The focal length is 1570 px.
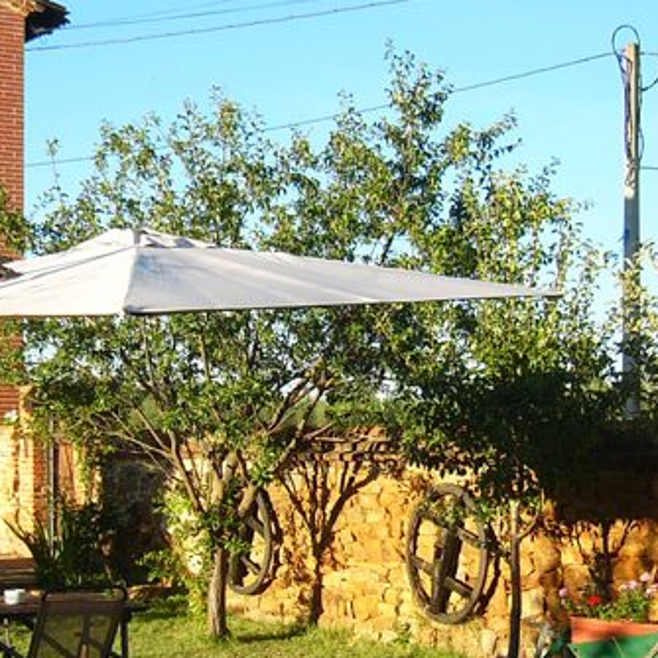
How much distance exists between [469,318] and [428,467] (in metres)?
1.08

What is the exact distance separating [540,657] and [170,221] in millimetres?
4791

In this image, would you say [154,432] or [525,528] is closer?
[525,528]

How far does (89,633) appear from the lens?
26.6 feet

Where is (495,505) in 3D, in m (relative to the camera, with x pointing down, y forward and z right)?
(1.15, 10.23, 1.09)

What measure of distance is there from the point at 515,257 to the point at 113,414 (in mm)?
3881

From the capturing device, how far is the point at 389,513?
12585mm

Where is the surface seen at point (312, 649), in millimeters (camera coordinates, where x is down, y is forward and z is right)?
(2465, 11965, -128)

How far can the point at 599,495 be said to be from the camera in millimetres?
10744

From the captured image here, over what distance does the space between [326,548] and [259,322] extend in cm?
246

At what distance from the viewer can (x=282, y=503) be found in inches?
543

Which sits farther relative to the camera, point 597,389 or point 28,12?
point 28,12

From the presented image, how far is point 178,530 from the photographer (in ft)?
45.5

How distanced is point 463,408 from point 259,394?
2.46 m

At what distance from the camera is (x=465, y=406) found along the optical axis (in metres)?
9.71

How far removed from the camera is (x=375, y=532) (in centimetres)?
1272

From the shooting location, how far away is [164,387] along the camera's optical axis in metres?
12.2

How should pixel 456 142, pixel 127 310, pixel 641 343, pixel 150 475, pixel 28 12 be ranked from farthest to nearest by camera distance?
pixel 28 12 → pixel 150 475 → pixel 456 142 → pixel 641 343 → pixel 127 310

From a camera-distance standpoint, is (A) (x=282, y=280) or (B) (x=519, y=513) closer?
(A) (x=282, y=280)

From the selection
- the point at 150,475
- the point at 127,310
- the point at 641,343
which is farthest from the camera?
the point at 150,475

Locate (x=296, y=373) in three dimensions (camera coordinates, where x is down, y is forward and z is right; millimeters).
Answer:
(343, 12089, -251)

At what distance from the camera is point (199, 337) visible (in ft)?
39.0

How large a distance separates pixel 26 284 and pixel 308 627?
6.72m
